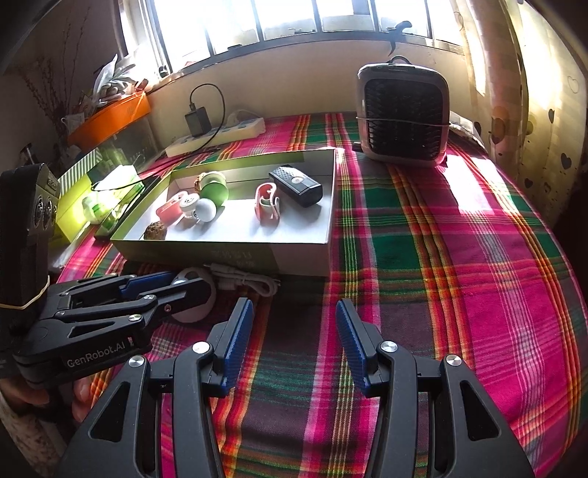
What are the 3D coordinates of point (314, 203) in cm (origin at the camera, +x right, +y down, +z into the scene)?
(2.2, -4.3, 22.1)

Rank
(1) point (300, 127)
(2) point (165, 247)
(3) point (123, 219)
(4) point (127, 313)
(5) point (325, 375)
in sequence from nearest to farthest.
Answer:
(4) point (127, 313)
(5) point (325, 375)
(2) point (165, 247)
(3) point (123, 219)
(1) point (300, 127)

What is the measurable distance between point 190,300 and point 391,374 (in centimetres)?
12.9

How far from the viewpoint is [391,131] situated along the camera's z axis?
0.226 metres

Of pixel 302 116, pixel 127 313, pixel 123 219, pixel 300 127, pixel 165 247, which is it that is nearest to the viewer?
pixel 127 313

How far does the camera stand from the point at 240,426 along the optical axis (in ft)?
0.328

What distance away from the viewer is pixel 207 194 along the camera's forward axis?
236 millimetres

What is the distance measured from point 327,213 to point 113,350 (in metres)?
0.199

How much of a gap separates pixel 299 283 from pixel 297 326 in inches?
1.35

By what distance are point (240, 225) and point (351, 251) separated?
11.2 centimetres

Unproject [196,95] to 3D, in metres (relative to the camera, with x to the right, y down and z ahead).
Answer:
(-0.261, -0.415, 0.478)

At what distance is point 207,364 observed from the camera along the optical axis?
0.071m

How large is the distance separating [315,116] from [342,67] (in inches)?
5.81

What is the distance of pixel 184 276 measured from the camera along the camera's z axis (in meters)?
0.164

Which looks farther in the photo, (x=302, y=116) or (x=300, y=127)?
(x=302, y=116)

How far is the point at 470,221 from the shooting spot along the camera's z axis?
0.174 m

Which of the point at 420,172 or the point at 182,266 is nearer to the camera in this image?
the point at 182,266

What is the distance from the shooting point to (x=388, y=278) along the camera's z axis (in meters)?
0.154

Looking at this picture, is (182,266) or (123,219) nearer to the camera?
(182,266)

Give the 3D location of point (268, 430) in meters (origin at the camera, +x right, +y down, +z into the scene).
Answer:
(-0.014, 0.105, 0.097)

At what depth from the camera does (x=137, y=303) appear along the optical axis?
10.3 centimetres

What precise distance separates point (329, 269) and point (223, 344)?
9.7 centimetres

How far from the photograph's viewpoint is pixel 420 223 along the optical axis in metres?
0.184
